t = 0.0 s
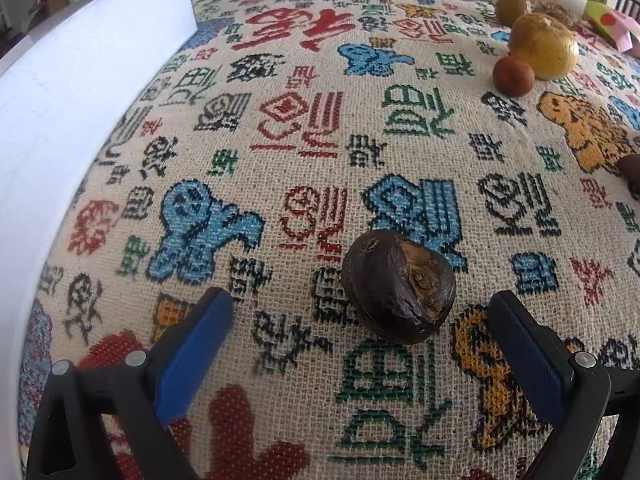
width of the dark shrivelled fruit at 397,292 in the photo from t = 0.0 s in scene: 39 millimeters
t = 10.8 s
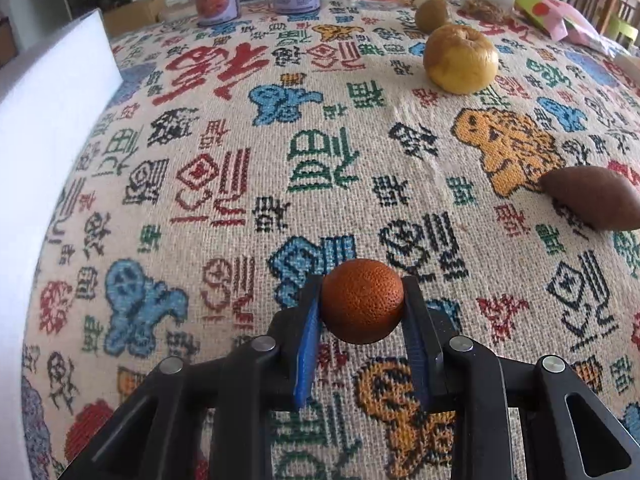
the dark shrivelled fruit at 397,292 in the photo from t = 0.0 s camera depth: 87 millimeters
